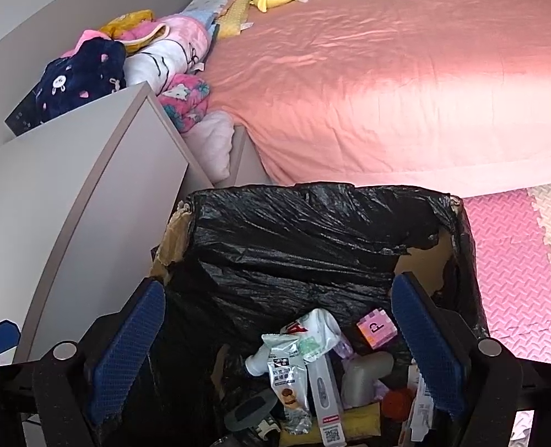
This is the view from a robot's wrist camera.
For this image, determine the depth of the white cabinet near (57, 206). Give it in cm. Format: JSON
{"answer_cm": 34.2}
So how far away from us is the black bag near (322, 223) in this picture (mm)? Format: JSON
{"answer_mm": 361}
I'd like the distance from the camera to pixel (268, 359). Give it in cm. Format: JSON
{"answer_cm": 40.0}
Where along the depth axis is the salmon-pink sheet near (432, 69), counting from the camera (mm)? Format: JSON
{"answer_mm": 729}
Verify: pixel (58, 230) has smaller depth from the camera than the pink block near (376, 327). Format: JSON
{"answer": true}
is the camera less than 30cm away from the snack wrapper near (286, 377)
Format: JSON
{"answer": false}
